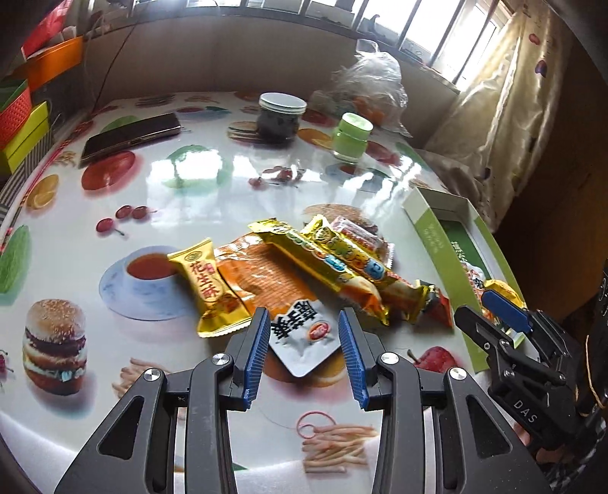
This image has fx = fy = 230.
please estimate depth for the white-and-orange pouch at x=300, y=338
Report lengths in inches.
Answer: It's roughly 6.3 in from the lens.
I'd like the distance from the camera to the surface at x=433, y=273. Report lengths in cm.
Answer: 24.5 cm from the camera.
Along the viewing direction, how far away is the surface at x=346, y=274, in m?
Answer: It's 0.179 m away.
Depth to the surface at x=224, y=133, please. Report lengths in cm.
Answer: Looks like 29.8 cm.
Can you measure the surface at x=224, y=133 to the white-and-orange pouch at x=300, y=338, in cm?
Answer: Roughly 29.9 cm in a straight line.
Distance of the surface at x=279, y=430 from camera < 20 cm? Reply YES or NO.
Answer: YES
